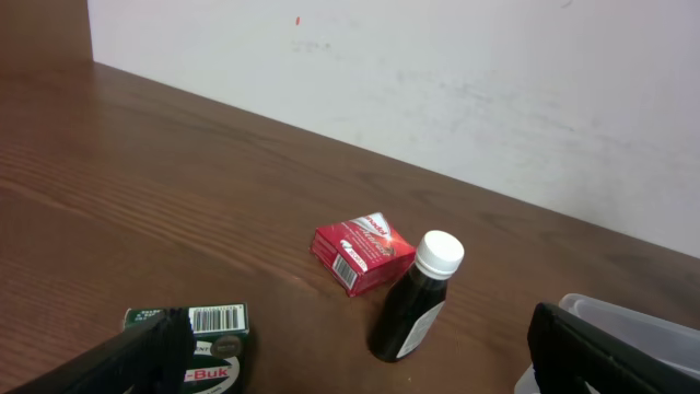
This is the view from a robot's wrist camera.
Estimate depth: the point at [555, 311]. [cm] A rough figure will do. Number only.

9

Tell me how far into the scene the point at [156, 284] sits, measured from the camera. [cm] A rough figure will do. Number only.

29

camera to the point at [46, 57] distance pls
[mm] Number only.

588

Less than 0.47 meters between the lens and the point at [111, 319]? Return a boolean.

true

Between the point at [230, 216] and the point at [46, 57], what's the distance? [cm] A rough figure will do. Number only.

50

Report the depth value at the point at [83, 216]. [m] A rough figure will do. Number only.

0.33

